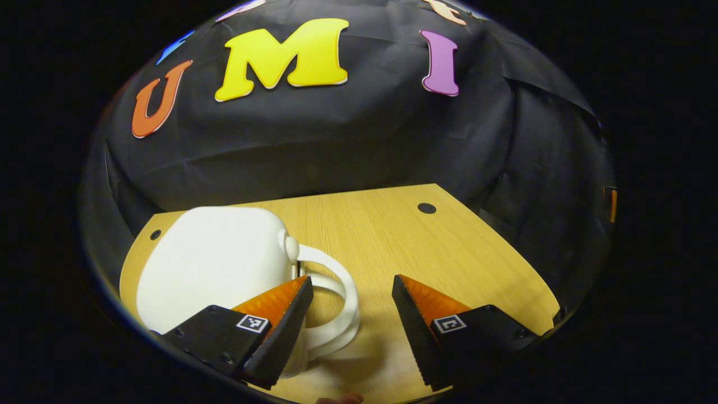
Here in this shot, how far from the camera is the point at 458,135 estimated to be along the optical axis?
1.668 feet

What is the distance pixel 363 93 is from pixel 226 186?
0.468 m

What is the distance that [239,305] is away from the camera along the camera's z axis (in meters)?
0.077

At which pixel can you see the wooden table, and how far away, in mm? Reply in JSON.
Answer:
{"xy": [449, 252], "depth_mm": 325}

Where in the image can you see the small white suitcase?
(213,264)

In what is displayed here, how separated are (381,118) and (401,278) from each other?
0.440m

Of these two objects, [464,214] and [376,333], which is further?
[464,214]

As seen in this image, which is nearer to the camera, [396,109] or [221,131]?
[221,131]

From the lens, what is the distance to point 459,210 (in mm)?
458

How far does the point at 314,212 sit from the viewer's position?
44.2cm

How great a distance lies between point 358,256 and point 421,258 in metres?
0.122

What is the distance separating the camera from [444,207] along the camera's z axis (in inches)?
18.44

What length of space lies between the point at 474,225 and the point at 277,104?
600mm

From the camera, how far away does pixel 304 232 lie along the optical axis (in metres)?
0.377

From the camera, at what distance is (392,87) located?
37.1 cm

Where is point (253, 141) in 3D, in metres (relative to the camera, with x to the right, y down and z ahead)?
(-0.258, -0.180, 0.366)

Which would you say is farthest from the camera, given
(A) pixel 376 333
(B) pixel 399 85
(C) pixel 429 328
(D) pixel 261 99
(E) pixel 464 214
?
(E) pixel 464 214

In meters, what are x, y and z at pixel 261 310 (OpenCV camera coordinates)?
(-0.058, 0.072, 0.079)

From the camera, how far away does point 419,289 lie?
0.359 feet
